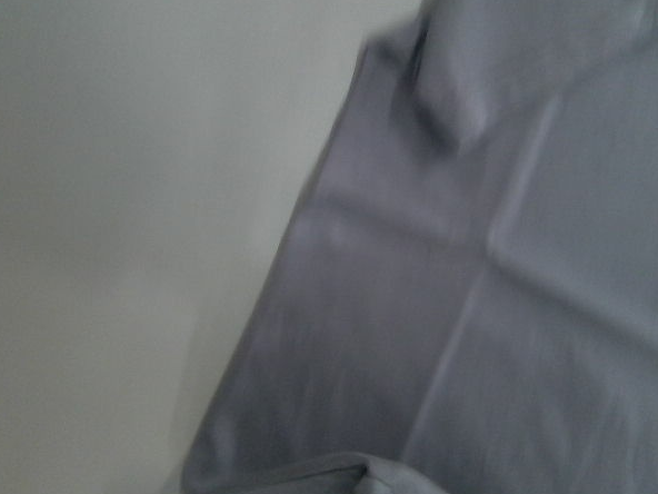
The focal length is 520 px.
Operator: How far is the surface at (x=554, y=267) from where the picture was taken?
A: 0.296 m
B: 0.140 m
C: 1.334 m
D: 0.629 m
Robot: A
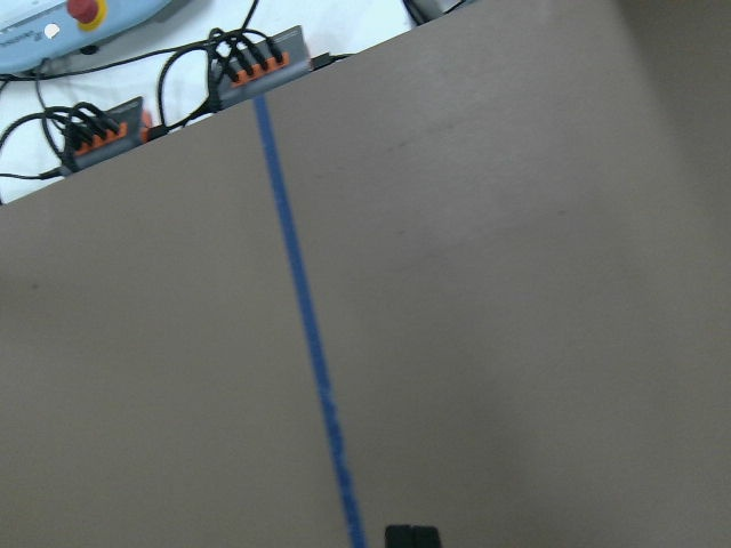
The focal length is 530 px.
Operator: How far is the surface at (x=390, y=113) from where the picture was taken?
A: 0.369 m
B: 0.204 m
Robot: A
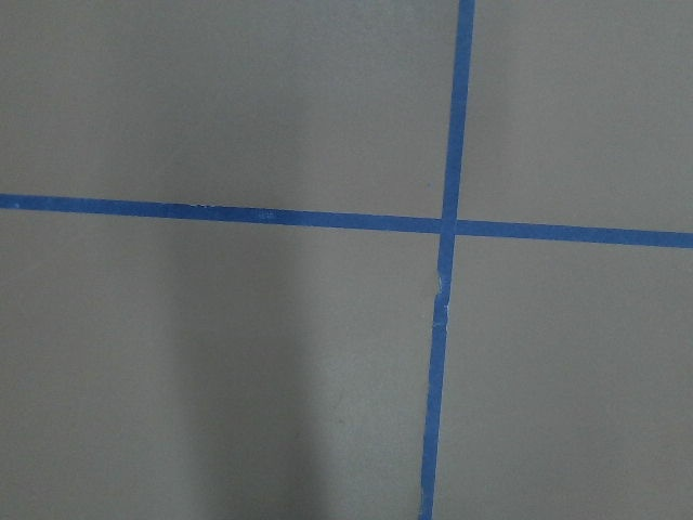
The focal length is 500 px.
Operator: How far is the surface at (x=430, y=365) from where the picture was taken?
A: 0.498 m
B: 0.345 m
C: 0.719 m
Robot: B
